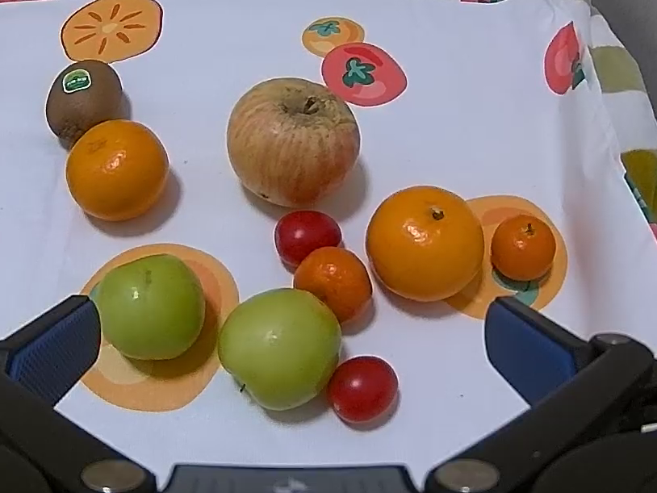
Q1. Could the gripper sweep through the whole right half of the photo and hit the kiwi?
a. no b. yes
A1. a

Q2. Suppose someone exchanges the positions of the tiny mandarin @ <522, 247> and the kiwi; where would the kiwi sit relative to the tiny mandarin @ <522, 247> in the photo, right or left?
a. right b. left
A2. a

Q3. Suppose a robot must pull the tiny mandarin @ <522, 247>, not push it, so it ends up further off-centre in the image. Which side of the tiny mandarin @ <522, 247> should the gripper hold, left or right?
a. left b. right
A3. b

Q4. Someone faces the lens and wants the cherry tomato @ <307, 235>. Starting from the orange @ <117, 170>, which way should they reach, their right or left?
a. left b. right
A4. a

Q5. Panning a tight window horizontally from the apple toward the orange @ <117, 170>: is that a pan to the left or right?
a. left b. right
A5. a

